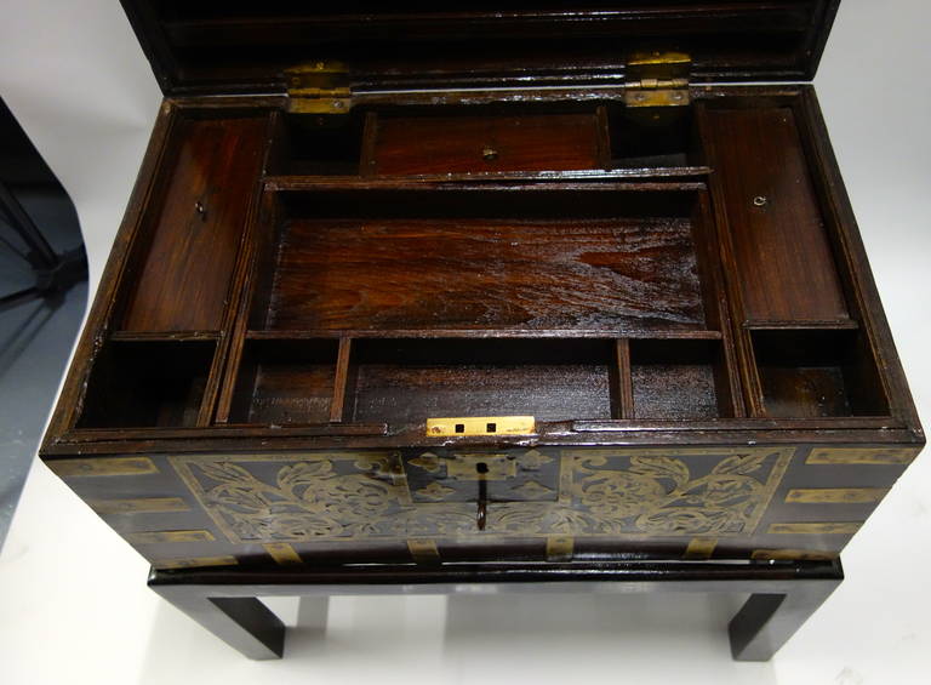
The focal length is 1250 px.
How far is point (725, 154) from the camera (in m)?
0.891
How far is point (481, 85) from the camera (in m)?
0.912
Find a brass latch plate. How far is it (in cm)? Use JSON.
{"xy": [480, 426], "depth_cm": 74.6}
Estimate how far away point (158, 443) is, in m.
0.739
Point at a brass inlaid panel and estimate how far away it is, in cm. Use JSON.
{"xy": [572, 511], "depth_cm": 79.1}
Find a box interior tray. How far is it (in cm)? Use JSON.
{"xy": [486, 264], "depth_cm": 91.7}
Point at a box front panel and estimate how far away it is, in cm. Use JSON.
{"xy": [486, 506], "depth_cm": 78.7}
